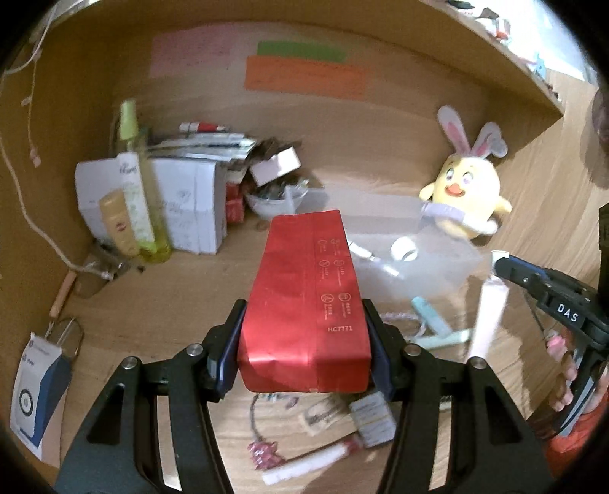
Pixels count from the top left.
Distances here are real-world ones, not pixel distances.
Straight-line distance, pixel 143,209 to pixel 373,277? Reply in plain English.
A straight line from pixel 143,209 to pixel 373,277 would be 277 millimetres long.
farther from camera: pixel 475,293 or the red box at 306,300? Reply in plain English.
Of the pair pixel 475,293 and the red box at 306,300, the one farther out is pixel 475,293.
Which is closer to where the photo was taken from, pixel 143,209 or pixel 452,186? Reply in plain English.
Of pixel 143,209 and pixel 452,186, the shallower in depth is pixel 143,209.
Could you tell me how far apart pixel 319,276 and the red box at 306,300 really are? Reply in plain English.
The distance separating pixel 319,276 and the red box at 306,300 is roughly 18 millimetres.
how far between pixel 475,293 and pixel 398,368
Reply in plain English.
The direct distance between pixel 475,293 and pixel 398,368 works out to 346 millimetres.
